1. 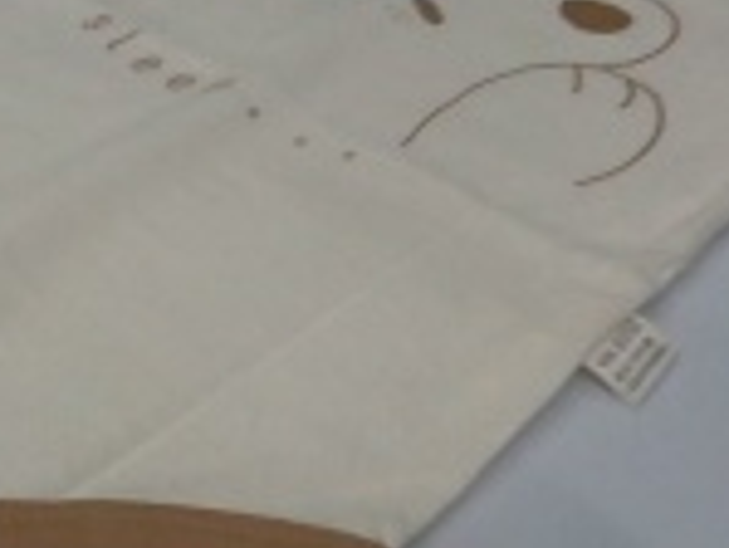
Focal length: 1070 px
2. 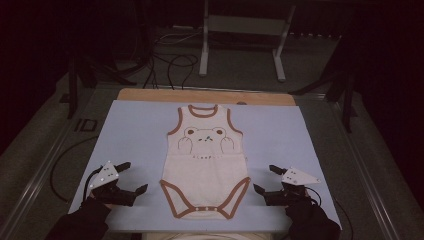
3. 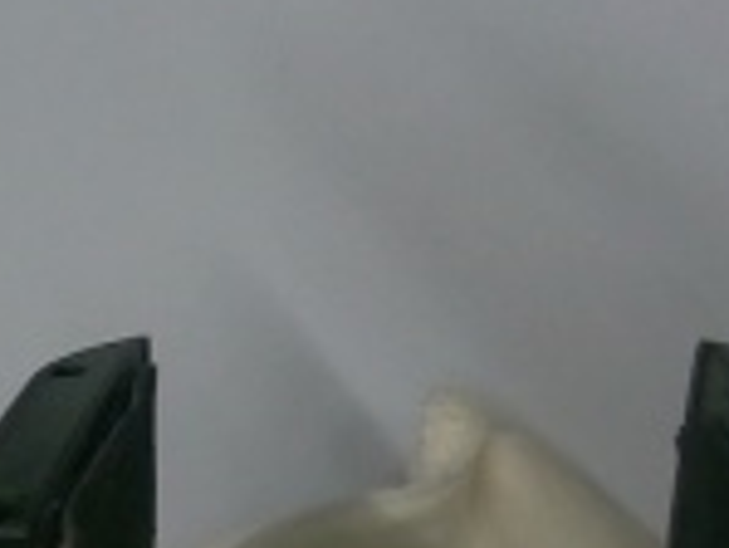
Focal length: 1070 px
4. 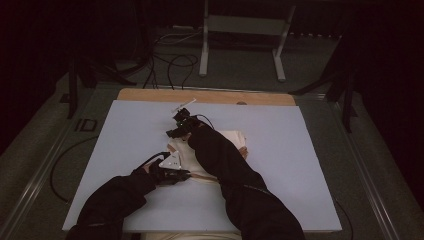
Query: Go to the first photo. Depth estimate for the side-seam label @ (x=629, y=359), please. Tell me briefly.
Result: 20.6 centimetres from the camera.
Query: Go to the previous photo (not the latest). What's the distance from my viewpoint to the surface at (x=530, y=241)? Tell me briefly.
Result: Roughly 15.0 centimetres.
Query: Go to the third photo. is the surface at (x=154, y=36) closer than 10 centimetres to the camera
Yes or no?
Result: No
